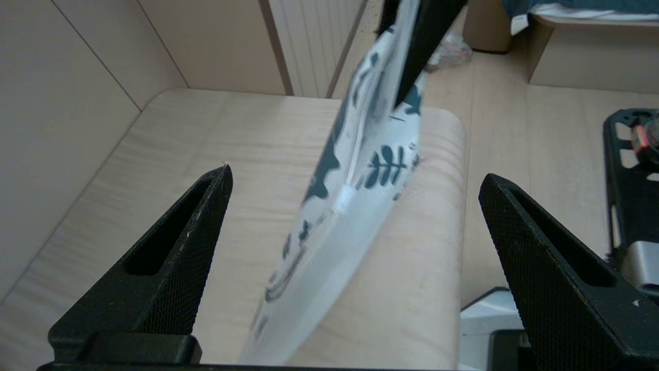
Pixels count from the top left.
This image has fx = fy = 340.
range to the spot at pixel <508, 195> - 4.1 inches.
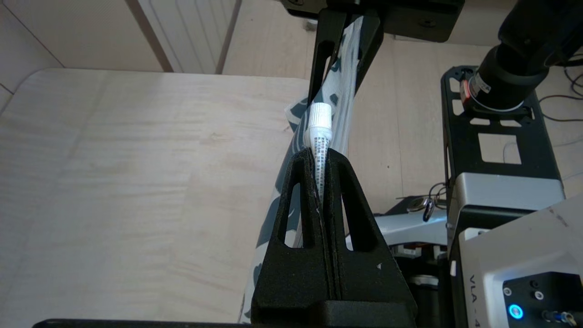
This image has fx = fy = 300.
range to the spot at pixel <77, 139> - 12.1 inches.
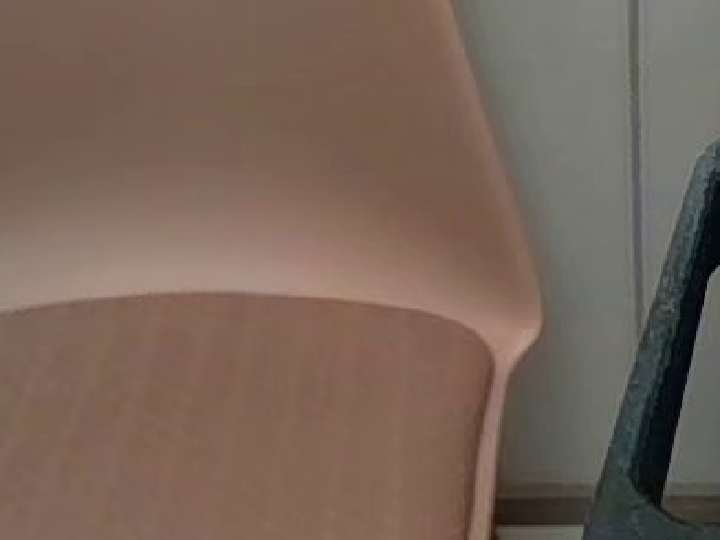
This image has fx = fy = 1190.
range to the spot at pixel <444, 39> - 20.3 inches.
